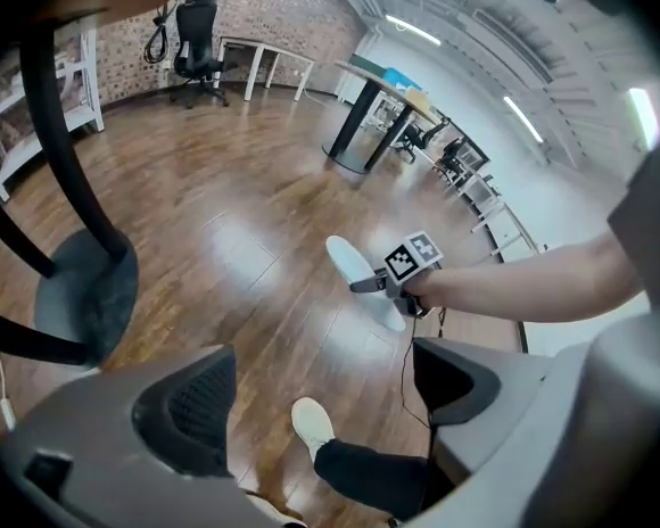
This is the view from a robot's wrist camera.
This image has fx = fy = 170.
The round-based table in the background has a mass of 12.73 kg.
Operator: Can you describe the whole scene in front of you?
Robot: A person in dark trousers and pale shoes is in a large room with a shiny wooden floor, and their outstretched arm is using a gripper with black-and-white markers to hold a pale oval item. Tables and black office chairs stand further back. There is a brick wall on one side and bright strip lights on the ceiling.
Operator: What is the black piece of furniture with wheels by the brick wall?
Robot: Chair
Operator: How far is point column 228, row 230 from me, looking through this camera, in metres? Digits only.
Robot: 0.688
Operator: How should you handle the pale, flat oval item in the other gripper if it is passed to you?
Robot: Grip its edge gently and steadily.
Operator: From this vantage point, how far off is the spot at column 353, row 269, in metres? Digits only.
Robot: 0.457
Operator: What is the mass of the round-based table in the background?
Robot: The table has a mass of 12.73 kg.
